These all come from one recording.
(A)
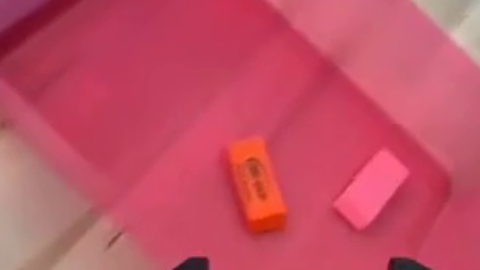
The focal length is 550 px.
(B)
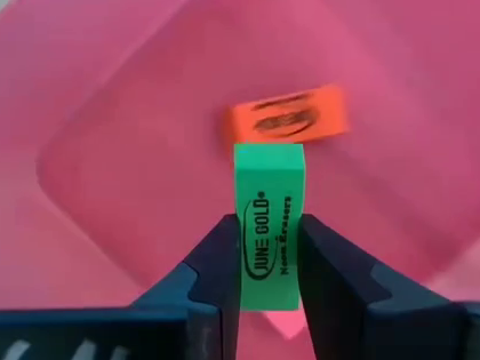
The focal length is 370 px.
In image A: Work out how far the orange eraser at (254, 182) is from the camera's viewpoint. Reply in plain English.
Its depth is about 29.3 cm.
